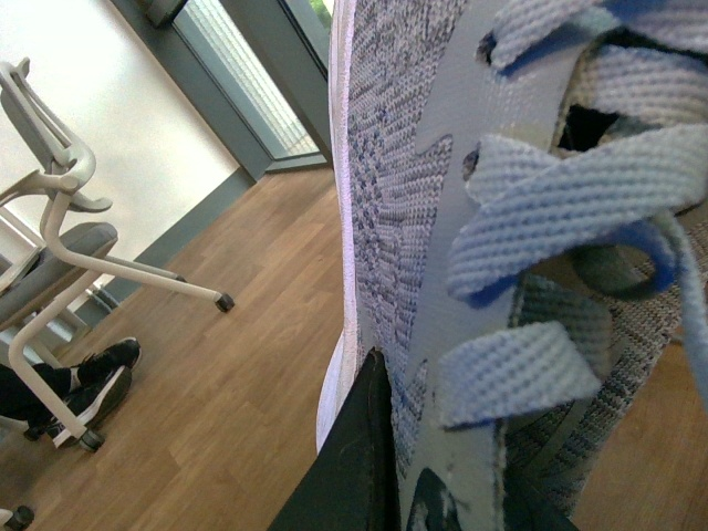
the surface at (220, 512) or the surface at (448, 40) farther away = The surface at (220, 512)
which farther the surface at (684, 500) or the surface at (145, 393) = The surface at (145, 393)
sensor-to-surface at (173, 453) distance = 38.0 inches
the surface at (173, 453)–the surface at (295, 346) distance = 13.8 inches
